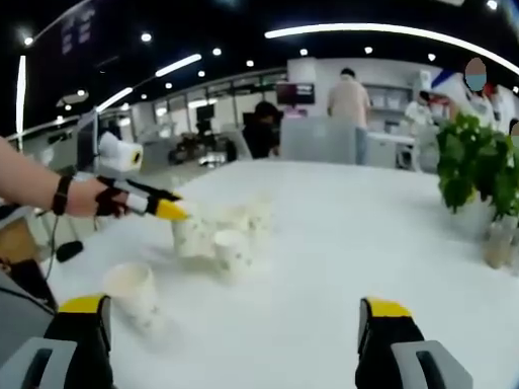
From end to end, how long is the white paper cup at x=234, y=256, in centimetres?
7.8 cm.
